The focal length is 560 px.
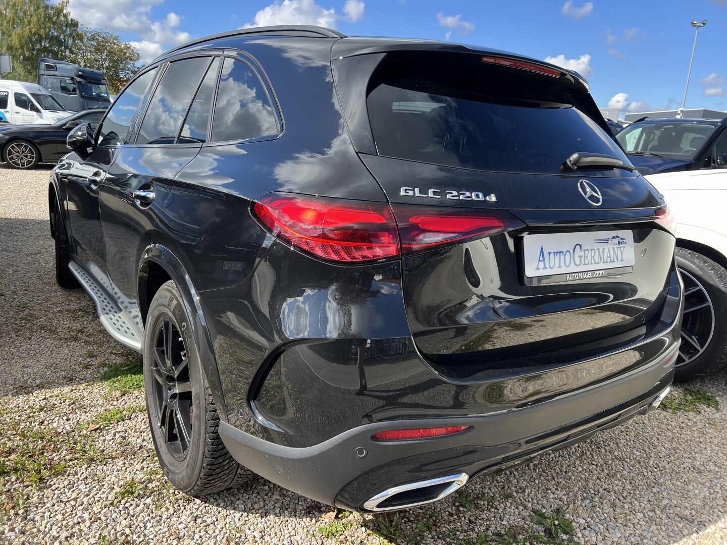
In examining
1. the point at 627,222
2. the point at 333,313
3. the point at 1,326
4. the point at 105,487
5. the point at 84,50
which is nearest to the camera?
the point at 333,313

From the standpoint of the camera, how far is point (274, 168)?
5.52 ft

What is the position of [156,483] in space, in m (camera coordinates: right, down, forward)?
(-0.84, 0.85, 2.27)

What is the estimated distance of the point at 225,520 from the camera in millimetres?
2088

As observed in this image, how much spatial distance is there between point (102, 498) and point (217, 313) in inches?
39.9

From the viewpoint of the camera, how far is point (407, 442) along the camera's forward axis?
151 cm

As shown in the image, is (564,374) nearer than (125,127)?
Yes

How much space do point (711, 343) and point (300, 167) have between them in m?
2.77

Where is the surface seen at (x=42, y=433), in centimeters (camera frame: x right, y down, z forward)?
(-146, 73, 255)

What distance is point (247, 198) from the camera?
1.69 meters

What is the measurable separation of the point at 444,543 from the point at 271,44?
1900 mm

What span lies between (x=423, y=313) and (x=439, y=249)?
0.18m

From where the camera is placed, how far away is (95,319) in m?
4.05

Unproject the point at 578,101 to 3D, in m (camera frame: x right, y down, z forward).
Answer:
(0.86, -0.68, 2.25)

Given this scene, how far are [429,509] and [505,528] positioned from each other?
0.29 m

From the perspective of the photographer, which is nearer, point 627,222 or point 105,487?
point 627,222

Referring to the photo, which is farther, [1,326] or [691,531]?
[1,326]

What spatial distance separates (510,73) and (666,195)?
184cm

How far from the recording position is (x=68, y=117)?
12633mm

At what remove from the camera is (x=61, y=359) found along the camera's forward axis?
11.0ft

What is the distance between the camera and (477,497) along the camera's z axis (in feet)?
7.49

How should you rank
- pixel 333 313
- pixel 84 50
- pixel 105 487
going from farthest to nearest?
pixel 84 50 → pixel 105 487 → pixel 333 313

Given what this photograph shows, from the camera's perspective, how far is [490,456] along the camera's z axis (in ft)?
5.28
